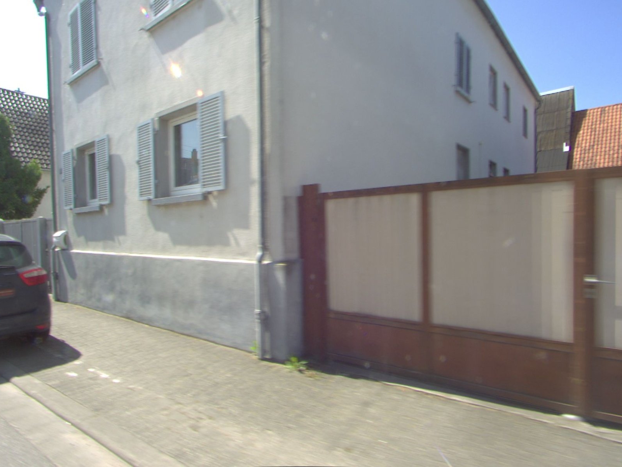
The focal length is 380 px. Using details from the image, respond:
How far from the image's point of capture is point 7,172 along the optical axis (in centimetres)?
1527

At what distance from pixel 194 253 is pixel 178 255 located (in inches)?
16.3

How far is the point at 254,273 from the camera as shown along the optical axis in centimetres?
449

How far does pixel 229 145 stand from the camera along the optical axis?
4841mm

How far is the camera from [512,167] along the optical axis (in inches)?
517

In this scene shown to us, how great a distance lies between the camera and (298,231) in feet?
14.7

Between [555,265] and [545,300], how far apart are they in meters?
0.27

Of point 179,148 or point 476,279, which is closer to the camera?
point 476,279

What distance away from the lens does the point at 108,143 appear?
6827 mm

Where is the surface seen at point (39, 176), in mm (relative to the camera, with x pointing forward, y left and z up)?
(16585, 12001, 2421)

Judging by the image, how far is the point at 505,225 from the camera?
324 cm

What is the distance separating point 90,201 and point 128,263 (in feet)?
8.00

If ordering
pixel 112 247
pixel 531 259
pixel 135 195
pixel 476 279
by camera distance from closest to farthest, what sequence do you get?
1. pixel 531 259
2. pixel 476 279
3. pixel 135 195
4. pixel 112 247

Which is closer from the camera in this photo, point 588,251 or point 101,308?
point 588,251

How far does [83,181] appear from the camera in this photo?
26.0 feet

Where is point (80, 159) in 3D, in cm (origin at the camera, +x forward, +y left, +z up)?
(787, 481, 149)

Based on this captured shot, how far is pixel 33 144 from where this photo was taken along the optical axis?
17915 millimetres

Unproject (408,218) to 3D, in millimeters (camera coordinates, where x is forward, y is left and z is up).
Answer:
(3714, -943, 140)

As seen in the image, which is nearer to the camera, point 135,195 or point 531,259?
point 531,259

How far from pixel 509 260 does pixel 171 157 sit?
491cm

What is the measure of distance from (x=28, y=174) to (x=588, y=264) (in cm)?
1929

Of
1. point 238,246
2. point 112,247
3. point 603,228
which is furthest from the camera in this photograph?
point 112,247

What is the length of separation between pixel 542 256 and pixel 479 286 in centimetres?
53
